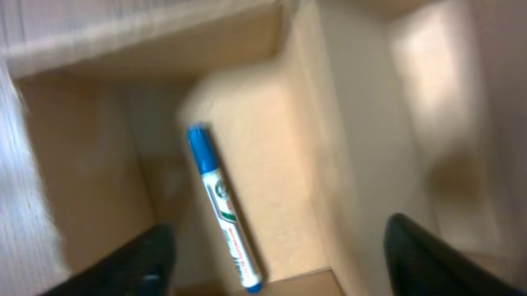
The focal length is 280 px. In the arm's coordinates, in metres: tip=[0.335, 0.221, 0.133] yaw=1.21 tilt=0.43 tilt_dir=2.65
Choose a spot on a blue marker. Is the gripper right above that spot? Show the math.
Blue marker: at (196, 131)
Where the gripper would land: (265, 181)
Offset right in the image ≈ -0.057 m
Offset up in the image ≈ 0.041 m
Image right, in the arm's axes = (cos(yaw), sin(yaw)) = (cos(1.21), sin(1.21)) = (0.353, 0.936)
Image up, in the arm's axes = (-sin(yaw), cos(yaw)) = (-0.936, 0.353)
Move = offset right × image right + offset up × image up = -0.057 × (0.353, 0.936) + 0.041 × (-0.936, 0.353) = (-0.058, -0.039) m
New position = tip + move = (0.335, 0.221) + (-0.058, -0.039) = (0.277, 0.182) m
Distance to move = √((-0.058)² + (-0.039)²) = 0.070 m
Lined up (within 0.02 m)? 0.070 ≥ 0.02, so no
